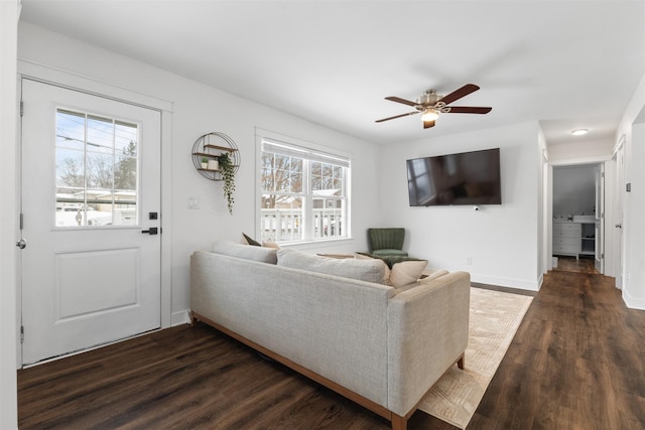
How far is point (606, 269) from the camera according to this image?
522 cm

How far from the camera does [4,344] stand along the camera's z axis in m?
1.22

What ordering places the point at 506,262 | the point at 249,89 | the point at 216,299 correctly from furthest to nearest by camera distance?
the point at 506,262 → the point at 249,89 → the point at 216,299

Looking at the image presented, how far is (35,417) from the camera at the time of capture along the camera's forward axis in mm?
1602

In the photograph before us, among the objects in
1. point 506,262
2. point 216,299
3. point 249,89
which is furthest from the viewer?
point 506,262

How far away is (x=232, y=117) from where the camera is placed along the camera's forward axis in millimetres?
3414

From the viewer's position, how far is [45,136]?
2.22 metres

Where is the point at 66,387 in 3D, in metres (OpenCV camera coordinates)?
(-1.63, 1.09, 1.89)

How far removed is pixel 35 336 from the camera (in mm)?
2172

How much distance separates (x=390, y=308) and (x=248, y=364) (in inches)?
51.7

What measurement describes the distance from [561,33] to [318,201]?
3352 millimetres

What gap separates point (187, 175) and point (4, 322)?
198cm

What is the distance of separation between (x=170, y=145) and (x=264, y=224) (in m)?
1.50

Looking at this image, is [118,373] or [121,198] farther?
[121,198]

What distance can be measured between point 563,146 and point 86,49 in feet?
23.7

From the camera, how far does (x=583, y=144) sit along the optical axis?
5.41 meters

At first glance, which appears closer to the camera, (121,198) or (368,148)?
(121,198)

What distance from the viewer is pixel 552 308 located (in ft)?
11.4

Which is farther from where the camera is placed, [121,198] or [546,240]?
[546,240]

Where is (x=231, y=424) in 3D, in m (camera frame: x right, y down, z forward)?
(-0.48, 1.09, 1.55)

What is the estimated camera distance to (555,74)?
287 cm

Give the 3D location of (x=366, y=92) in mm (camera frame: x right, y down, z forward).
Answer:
(489, -1371, 3318)

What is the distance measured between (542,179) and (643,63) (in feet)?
7.85
